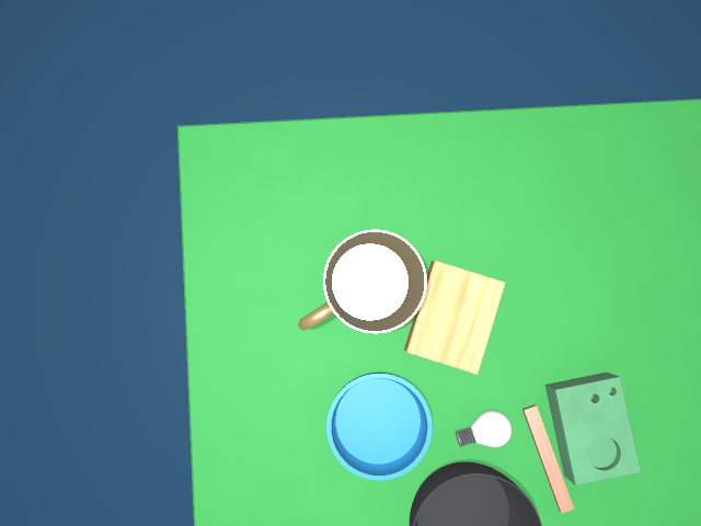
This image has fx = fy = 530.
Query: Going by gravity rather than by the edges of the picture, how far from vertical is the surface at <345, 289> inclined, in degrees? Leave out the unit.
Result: 90
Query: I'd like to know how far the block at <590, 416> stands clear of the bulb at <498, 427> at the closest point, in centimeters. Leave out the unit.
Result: 4.1
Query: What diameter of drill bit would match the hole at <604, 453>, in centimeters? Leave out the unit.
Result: 2.8
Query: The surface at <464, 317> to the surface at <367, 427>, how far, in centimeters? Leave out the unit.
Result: 12.8
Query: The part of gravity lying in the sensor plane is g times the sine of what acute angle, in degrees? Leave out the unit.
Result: 2
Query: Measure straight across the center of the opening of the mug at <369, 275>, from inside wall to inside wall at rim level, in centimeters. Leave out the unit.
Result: 7.3
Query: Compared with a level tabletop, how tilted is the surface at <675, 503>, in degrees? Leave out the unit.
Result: 0
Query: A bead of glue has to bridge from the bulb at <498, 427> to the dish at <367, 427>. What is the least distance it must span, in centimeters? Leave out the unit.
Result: 2.2
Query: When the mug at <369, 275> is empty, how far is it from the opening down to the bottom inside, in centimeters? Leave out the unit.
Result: 8.0
